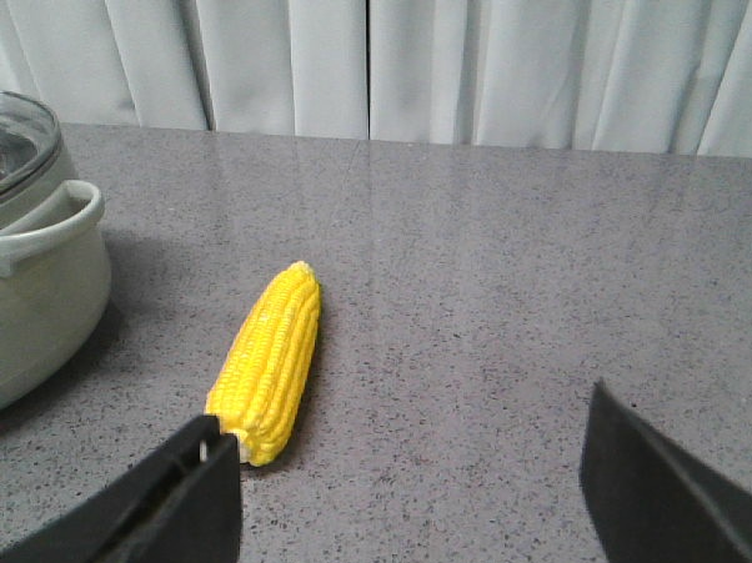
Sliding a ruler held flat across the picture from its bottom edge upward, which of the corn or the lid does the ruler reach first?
the corn
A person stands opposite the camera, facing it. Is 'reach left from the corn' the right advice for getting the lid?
no
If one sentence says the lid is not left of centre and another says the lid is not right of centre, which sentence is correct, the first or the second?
the second
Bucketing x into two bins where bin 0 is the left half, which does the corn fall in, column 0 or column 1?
column 0
